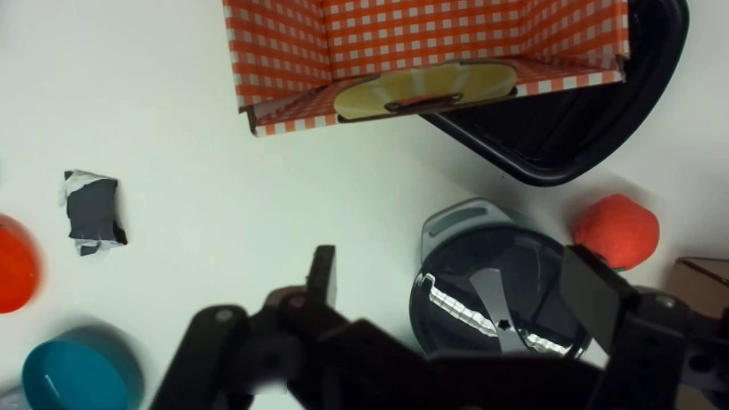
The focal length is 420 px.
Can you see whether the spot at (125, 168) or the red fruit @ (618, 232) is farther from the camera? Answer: The spot at (125, 168)
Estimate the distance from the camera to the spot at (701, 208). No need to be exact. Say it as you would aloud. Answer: Thirty-one centimetres
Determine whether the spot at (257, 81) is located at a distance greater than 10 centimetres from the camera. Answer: Yes
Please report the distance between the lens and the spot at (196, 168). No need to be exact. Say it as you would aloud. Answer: Thirty-six centimetres
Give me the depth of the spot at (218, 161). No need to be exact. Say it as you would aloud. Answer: Thirty-five centimetres
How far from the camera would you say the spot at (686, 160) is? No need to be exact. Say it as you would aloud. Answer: Thirty centimetres
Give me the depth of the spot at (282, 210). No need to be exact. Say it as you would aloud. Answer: Thirty-five centimetres
